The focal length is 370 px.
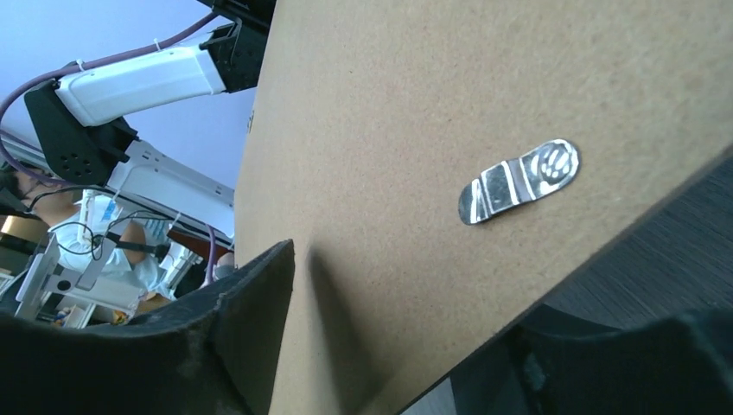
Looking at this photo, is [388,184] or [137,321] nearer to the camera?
[137,321]

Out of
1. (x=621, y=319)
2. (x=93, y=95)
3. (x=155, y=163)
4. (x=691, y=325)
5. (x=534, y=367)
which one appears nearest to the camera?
(x=691, y=325)

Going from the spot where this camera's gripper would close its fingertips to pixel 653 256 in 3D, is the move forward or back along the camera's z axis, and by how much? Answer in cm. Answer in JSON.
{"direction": "forward", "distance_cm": 12.9}

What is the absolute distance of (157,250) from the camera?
1.502 metres

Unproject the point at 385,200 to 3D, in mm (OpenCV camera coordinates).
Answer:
(5, -2, 105)

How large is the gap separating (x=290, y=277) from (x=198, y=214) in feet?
1.509

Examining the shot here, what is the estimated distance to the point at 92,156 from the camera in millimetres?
445

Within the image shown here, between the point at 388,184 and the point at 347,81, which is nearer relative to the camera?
the point at 388,184

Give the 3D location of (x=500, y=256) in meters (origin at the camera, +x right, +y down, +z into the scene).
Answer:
(0.023, 0.009, 0.066)

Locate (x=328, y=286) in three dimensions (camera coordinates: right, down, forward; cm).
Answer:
(-1.4, 2.8, 13.3)

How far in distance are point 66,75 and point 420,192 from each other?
499 mm

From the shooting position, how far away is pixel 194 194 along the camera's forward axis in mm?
527

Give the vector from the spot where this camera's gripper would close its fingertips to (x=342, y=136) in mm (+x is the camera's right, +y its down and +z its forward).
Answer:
(-7, -44, -9)

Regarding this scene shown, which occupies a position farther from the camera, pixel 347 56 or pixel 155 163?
pixel 155 163

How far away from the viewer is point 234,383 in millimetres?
83

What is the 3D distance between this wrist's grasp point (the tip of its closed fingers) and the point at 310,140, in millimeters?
61

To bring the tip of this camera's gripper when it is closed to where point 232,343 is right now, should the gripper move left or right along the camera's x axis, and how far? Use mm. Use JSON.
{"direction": "left", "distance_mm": 27}

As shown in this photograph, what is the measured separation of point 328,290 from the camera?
0.132 metres

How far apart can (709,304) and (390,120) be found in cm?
26.9

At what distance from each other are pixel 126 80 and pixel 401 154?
1.420ft

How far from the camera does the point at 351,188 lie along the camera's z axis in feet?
0.417

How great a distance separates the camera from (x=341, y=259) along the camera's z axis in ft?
0.412

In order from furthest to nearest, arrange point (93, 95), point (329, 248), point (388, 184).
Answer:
point (93, 95)
point (329, 248)
point (388, 184)

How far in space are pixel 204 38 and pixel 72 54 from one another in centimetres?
45.9

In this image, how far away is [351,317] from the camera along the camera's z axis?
0.370 ft

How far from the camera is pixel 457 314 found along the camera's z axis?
74 millimetres

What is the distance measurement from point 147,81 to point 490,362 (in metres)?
0.464
